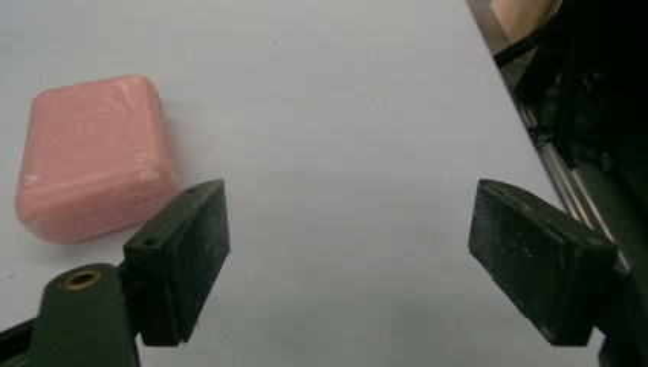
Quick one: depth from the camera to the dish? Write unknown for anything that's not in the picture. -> unknown
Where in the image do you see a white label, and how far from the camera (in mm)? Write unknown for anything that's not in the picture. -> unknown
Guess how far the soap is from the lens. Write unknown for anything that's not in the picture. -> Approximately 126 mm.
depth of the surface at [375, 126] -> Approximately 179 mm.
